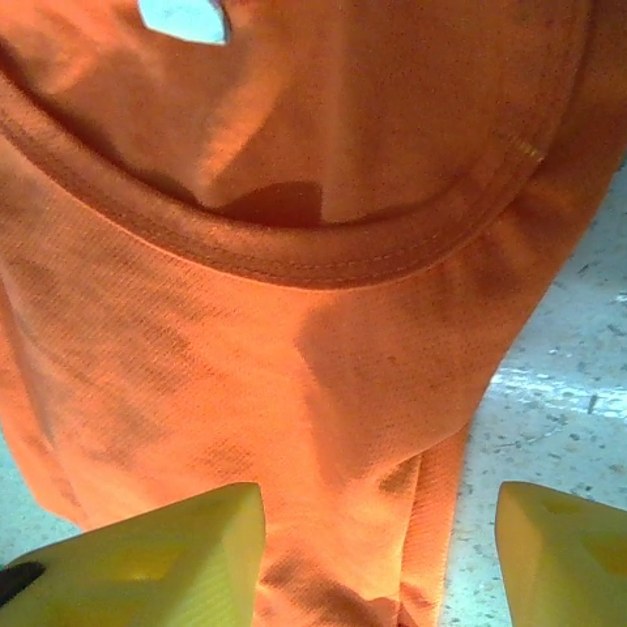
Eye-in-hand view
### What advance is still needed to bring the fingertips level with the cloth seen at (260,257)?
I'd say 55 millimeters.

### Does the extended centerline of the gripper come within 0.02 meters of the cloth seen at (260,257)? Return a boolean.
False

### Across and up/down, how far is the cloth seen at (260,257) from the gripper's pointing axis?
Go 30 millimeters to the left and 28 millimeters up.

